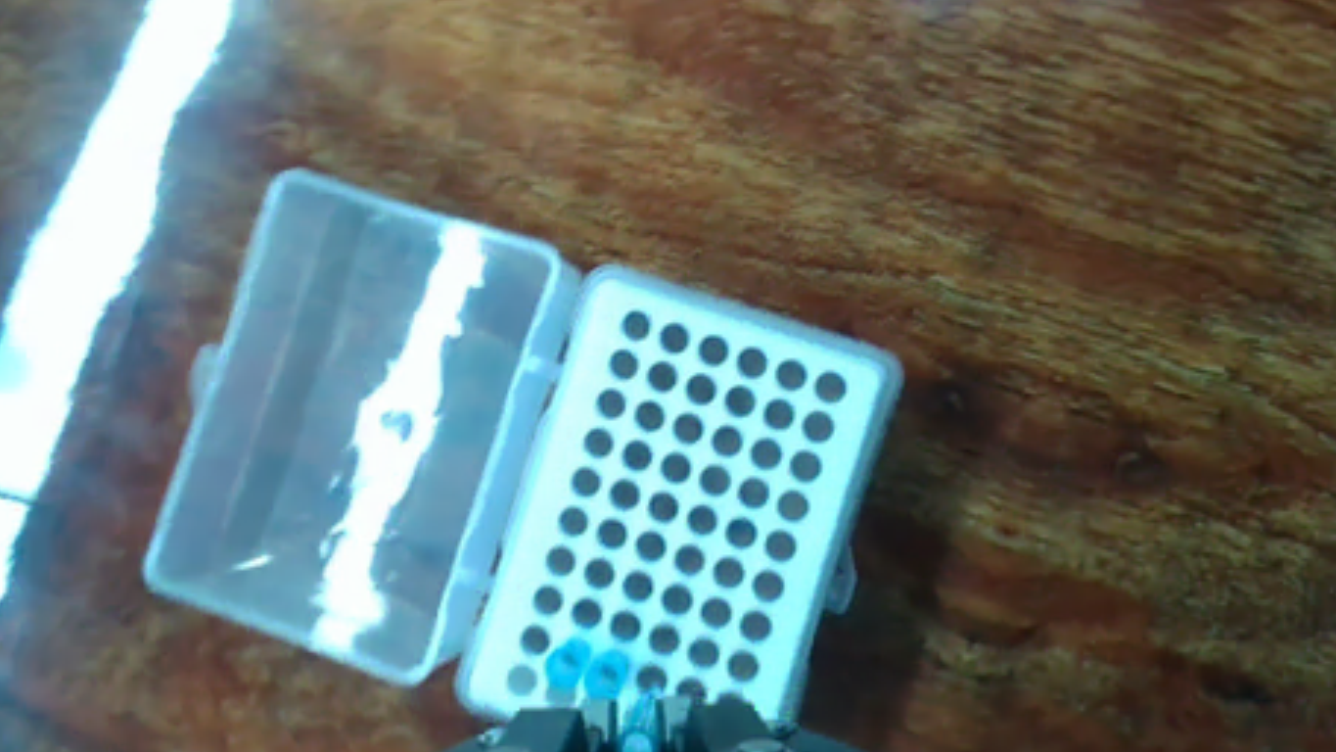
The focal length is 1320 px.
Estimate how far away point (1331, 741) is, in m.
0.382
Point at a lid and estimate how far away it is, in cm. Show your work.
Position in the image: (386, 368)
Opposite edges: (293, 641), (435, 215)
Size in pixels = √((435 - 293)² + (641 - 215)²) = 449 px
Actual size ≈ 13.3 cm
Depth = focal length × actual size / size in pixels = 1320 × 13.3 / 449 = 39.1 cm
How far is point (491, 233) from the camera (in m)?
0.395
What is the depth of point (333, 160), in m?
0.404
